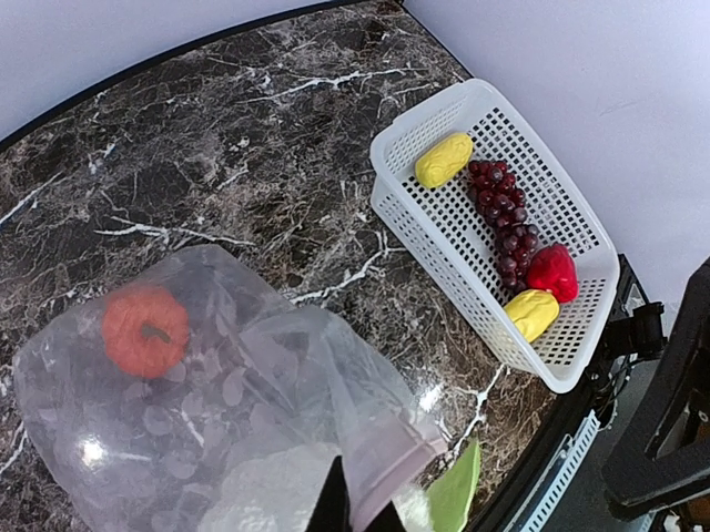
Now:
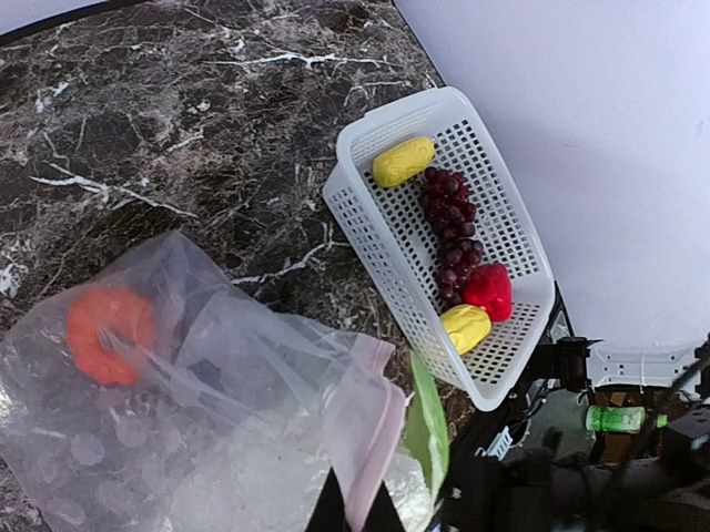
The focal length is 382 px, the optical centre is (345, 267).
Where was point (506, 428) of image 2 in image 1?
[592, 411]
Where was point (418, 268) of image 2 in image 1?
[478, 262]
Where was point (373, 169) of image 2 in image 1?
[415, 172]
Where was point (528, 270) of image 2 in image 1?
[589, 246]
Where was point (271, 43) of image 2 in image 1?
[295, 73]
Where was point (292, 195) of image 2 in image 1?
[342, 211]
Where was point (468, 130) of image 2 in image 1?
[501, 117]
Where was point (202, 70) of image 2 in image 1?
[236, 110]
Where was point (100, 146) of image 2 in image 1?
[154, 195]
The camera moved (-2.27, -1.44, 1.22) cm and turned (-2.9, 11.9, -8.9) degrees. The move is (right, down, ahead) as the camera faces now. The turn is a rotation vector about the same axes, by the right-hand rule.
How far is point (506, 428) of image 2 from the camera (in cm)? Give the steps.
Match in image 1: (592, 411)
Lens distortion: too large to triangulate
Estimated depth ≈ 57.0 cm
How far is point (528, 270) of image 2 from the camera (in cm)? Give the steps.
Match in image 1: (589, 246)
Lens distortion: too large to triangulate
Estimated depth ≈ 53.0 cm
